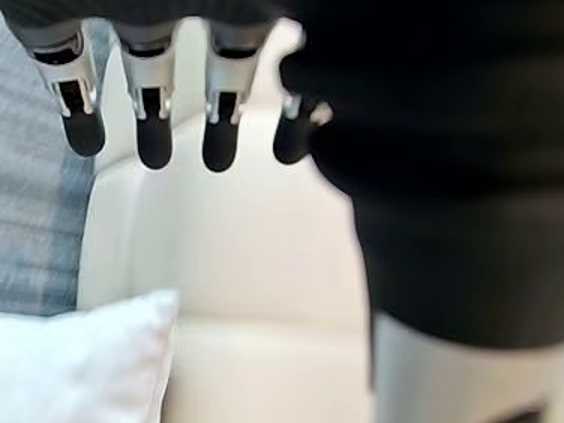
Q1. what is distance of the spot at <50, 41> to the camera
(A) 35.6 cm (B) 18.7 cm (C) 67.6 cm (D) 9.8 cm
A1. D

Q2. The spot at <62, 375> vs the spot at <158, 78>, which is nearer the lens?
(A) the spot at <62, 375> (B) the spot at <158, 78>
A2. B

Q3. Tell me how far it is between the spot at <240, 236> and the spot at <50, 41>.
(A) 56.8 cm (B) 33.6 cm
A3. B

Q4. Kindly provide the distance between the spot at <212, 363> and the spot at <242, 260>.
(A) 19.2 cm (B) 9.6 cm
A4. B

Q5. The spot at <242, 260> and the spot at <338, 171>: which is further from the camera?
(A) the spot at <338, 171> (B) the spot at <242, 260>
A5. B

